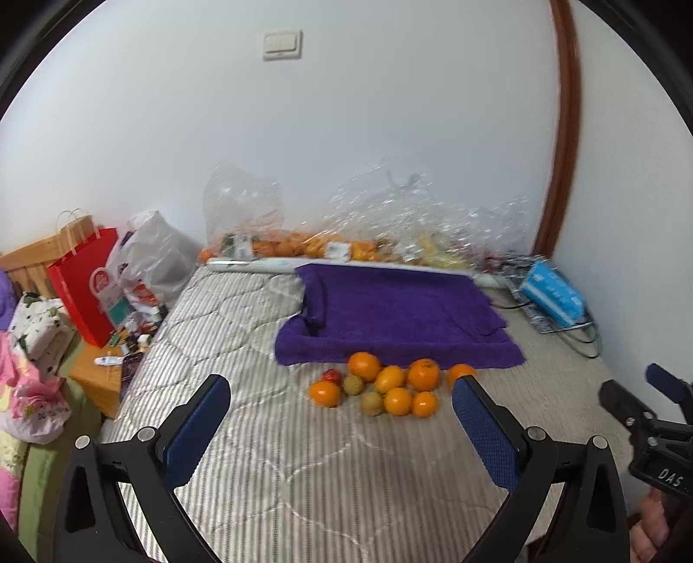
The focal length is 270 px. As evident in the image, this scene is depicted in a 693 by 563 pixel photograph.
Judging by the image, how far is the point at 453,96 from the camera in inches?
18.09

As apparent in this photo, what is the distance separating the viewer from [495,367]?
362 millimetres

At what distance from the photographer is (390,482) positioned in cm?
23.0

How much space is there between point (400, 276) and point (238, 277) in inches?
13.09

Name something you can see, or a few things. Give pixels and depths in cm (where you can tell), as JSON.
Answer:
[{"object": "striped mattress", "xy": [302, 467], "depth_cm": 24.0}, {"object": "red bag", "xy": [85, 282]}, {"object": "small red fruit", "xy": [331, 374], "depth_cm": 32.6}, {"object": "purple towel", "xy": [390, 312], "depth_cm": 45.5}]

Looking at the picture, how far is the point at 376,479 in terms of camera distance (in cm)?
23.3

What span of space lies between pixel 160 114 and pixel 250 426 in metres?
0.73

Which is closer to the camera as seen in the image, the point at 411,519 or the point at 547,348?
the point at 411,519

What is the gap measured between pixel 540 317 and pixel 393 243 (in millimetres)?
373

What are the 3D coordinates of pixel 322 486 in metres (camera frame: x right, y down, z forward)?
(-0.020, 0.190, 0.224)

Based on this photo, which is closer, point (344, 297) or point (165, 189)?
point (344, 297)

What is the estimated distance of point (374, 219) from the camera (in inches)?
23.17

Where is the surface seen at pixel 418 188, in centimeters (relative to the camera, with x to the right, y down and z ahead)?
(18.7, -27.4, 59.1)

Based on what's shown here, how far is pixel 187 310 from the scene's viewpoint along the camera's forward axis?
43.1 centimetres

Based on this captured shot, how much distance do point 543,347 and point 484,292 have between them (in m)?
0.19

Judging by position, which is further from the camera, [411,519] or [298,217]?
[298,217]

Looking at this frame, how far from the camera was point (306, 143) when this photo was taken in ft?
1.74

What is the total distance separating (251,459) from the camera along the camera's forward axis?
0.788 feet
